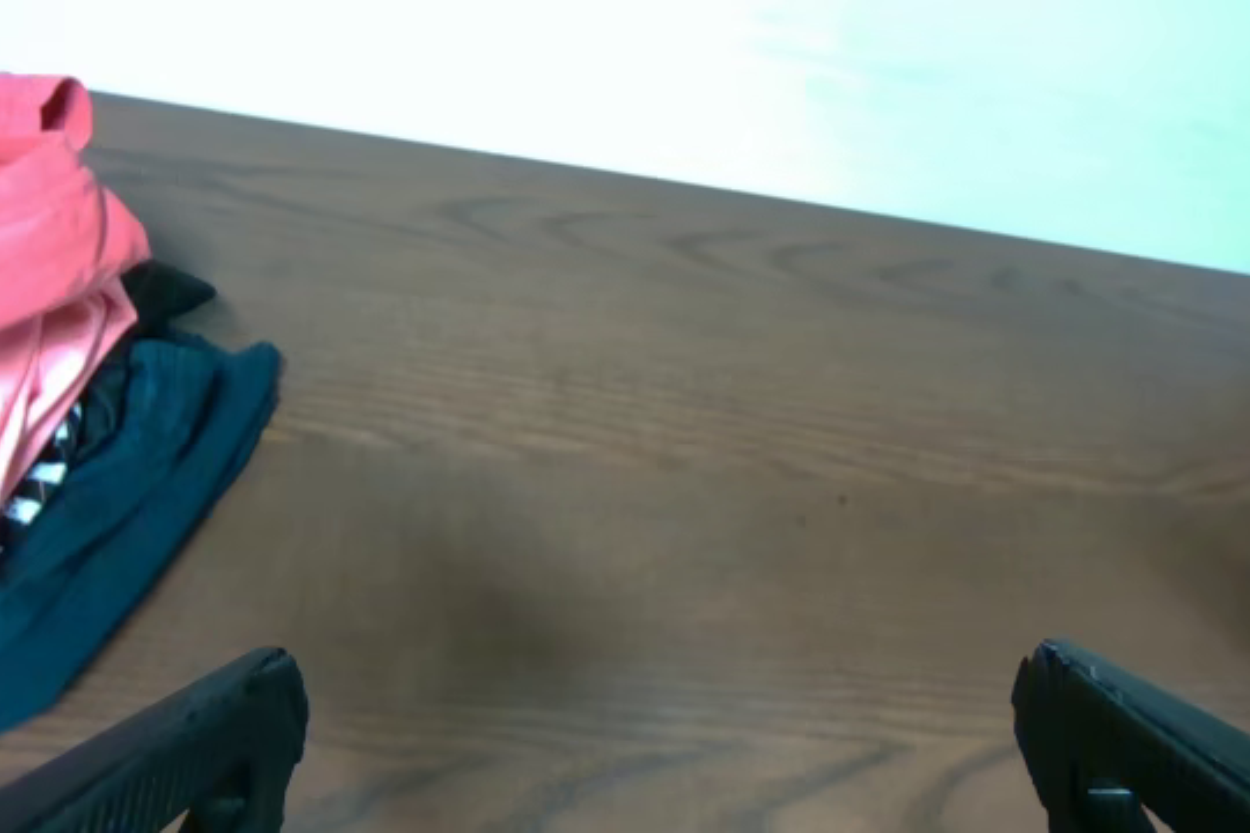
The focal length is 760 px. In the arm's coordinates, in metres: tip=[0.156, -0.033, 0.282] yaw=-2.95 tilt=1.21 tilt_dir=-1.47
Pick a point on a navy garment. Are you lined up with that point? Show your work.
Navy garment: pixel (12, 637)
Spot straight below the gripper: below the picture
Gap right in the picture: about -0.220 m
Gap up in the picture: about 0.104 m
Picture right, in the arm's axes = (cos(yaw), sin(yaw)) = (cos(-2.95), sin(-2.95)) = (-0.982, -0.190)
Picture up, in the arm's axes = (-sin(yaw), cos(yaw)) = (0.190, -0.982)
Move = gap right * picture right + gap up * picture up = -0.220 * (-0.982, -0.190) + 0.104 * (0.190, -0.982) = (0.236, -0.060) m
Goal = tip + move = (0.156, -0.033) + (0.236, -0.060) = (0.392, -0.093) m
Distance to move = sqrt(0.236^2 + (-0.060)^2) = 0.244 m
Lined up (within 0.02 m)? 0.244 >= 0.02, so no
